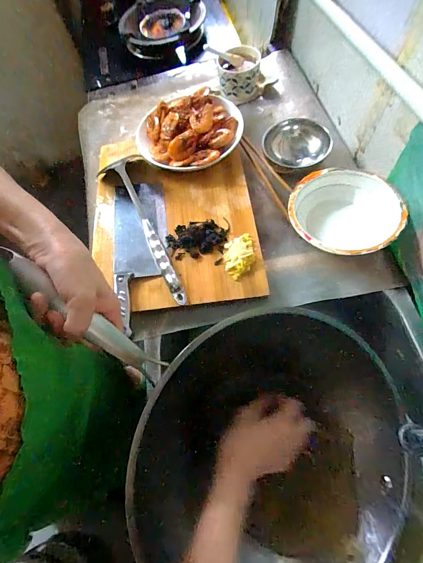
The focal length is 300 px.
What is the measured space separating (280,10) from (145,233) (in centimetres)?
64.9

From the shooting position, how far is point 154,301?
18.79 inches

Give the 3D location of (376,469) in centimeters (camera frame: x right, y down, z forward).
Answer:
(21.3, 24.4, 44.6)

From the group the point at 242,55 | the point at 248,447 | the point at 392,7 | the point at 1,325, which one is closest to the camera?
the point at 1,325

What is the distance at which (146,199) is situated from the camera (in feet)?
1.722

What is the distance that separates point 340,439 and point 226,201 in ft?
1.283

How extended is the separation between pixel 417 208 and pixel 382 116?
0.524 ft

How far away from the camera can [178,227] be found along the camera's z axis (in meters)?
0.497

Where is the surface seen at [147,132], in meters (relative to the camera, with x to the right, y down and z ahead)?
(-0.132, -0.304, 0.571)

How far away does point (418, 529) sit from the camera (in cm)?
42.2

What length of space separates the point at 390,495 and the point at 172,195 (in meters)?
0.530

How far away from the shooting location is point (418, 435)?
0.819 ft

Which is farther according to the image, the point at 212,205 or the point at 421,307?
the point at 212,205

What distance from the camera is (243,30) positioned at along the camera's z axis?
3.060 feet

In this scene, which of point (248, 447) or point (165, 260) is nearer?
point (248, 447)

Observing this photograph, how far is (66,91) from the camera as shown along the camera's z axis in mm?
653

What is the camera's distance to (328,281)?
0.477 m

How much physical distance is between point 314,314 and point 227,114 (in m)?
0.415

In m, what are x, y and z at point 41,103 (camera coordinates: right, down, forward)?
(-0.417, -0.439, 0.660)

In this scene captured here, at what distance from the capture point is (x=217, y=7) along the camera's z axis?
2.908 ft

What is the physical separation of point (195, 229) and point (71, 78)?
51.9 cm

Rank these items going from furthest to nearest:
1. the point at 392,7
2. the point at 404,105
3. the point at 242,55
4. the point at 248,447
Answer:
the point at 392,7 > the point at 242,55 > the point at 404,105 > the point at 248,447
